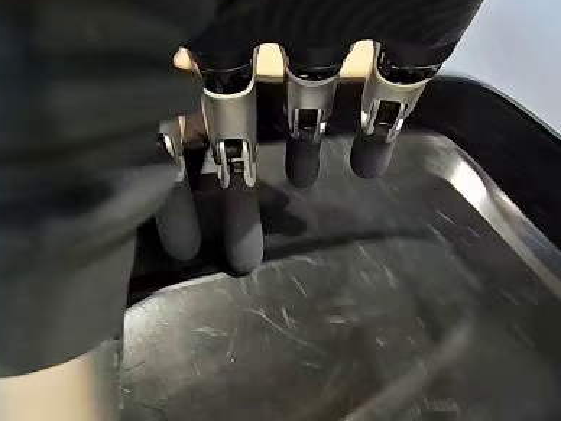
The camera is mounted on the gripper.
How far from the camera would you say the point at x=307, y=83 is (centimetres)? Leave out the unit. 14.6
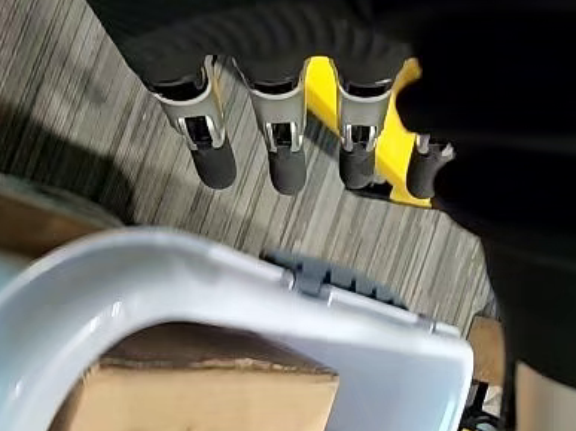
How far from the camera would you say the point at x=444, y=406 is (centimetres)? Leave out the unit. 42.1
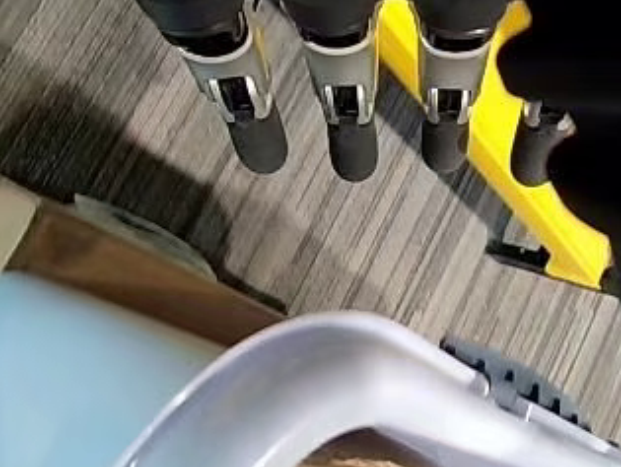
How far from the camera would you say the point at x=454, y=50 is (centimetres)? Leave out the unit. 13.8
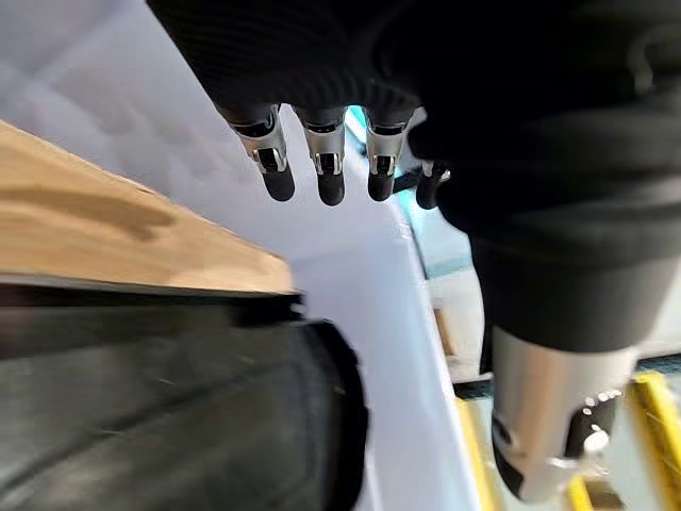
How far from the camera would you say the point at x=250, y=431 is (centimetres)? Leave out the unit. 16.4
